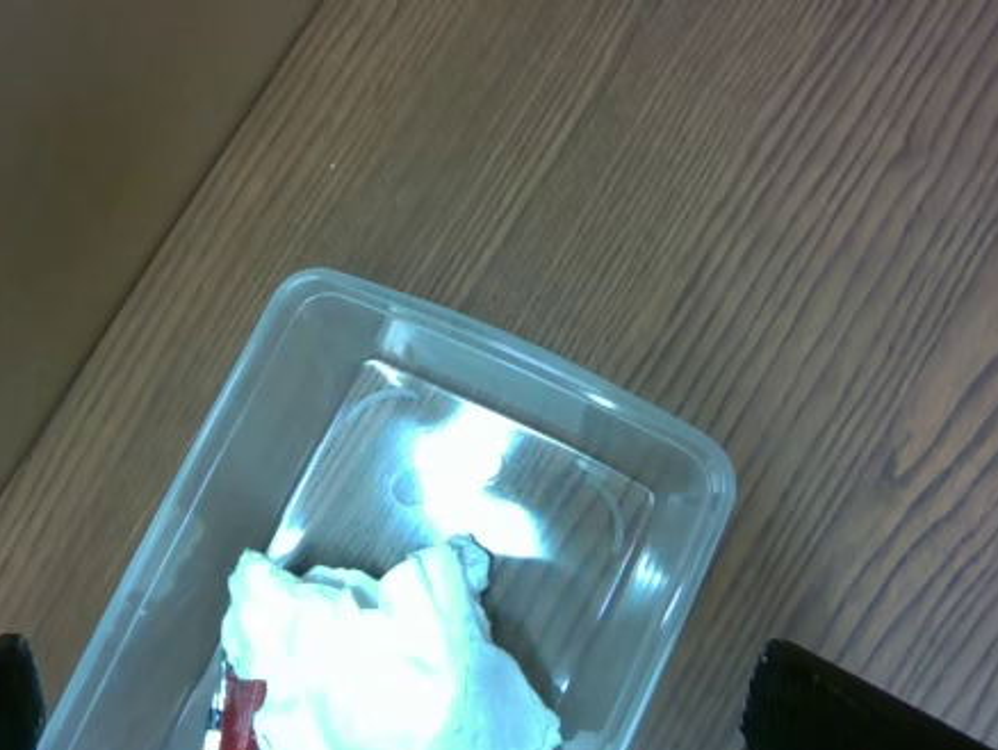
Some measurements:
[request] Please state the horizontal and vertical adjustment that aligns the gripper's axis with the white napkin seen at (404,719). Tell me briefly.
[reply] Jog 0.005 meters right and 0.180 meters down.
[request] How much reach is still needed along the approach axis to get level with the white napkin? Tell me briefly.
[reply] 0.159 meters in the pointing direction.
